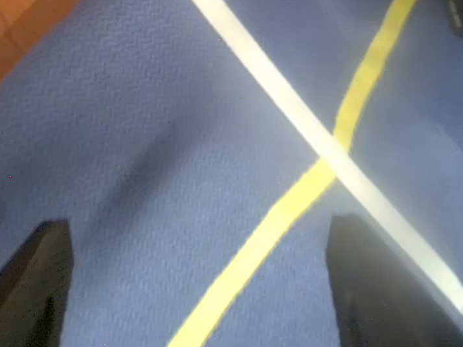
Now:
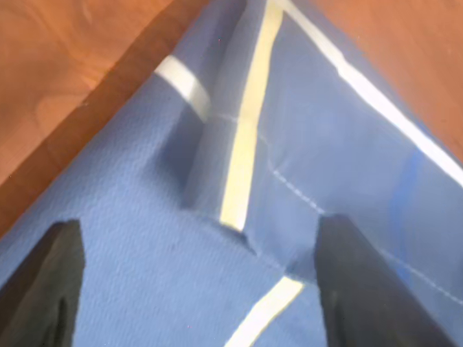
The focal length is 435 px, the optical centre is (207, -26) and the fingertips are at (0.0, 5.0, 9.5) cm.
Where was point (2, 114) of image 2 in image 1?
out of view
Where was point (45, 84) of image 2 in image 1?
out of view
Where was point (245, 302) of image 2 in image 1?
[259, 203]
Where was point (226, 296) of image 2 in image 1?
[236, 198]
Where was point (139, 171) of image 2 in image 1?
[110, 48]
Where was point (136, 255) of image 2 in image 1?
[117, 149]
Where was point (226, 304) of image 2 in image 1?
[235, 206]
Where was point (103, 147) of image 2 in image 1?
[70, 26]
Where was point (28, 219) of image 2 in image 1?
out of view
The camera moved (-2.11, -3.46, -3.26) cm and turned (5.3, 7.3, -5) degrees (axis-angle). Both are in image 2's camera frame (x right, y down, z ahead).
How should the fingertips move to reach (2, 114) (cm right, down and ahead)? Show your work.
Same point in image 1: out of view, so can't triangulate
Depth by eye ≈ 15.3 cm
Right of the camera ≈ -7.2 cm
Down from the camera ≈ 4.6 cm
Offset = (right, down, depth) - fingertips = (-7.2, 4.6, 15.3) - (0.0, 5.0, 9.5) = (-7.2, -0.4, 5.8) cm
Between the fingers? no
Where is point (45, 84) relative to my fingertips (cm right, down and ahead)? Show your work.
Same point in image 1: out of view, so can't triangulate
Depth by eye ≈ 16.1 cm
Right of the camera ≈ -6.0 cm
Down from the camera ≈ 3.8 cm
Offset = (right, down, depth) - fingertips = (-6.0, 3.8, 16.1) - (0.0, 5.0, 9.5) = (-6.0, -1.2, 6.6) cm
Between the fingers? no
